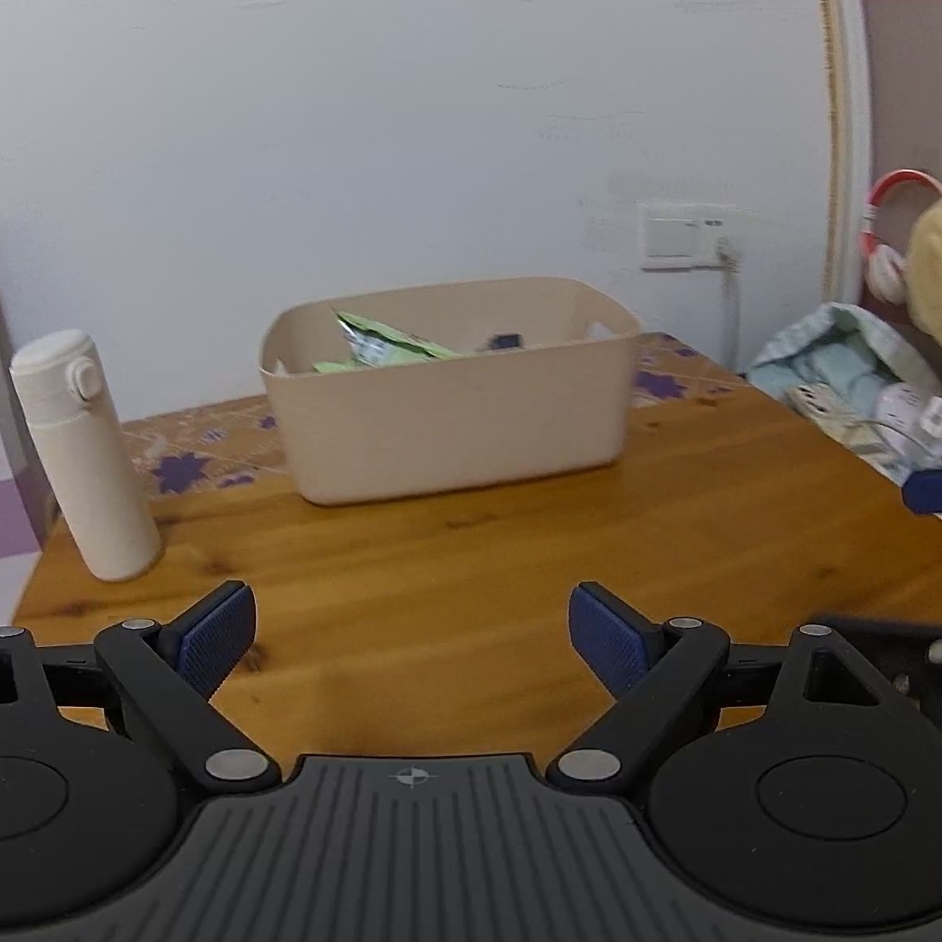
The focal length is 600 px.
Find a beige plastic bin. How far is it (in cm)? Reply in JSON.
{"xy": [456, 397], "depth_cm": 43.2}
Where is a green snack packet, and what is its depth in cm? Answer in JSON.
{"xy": [384, 341], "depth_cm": 43.6}
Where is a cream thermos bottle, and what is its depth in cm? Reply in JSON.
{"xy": [83, 453], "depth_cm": 37.4}
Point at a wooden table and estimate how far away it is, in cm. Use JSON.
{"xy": [496, 565], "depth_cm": 40.1}
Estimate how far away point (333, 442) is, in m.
0.45
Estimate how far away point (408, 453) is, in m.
0.46
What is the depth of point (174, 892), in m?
0.04
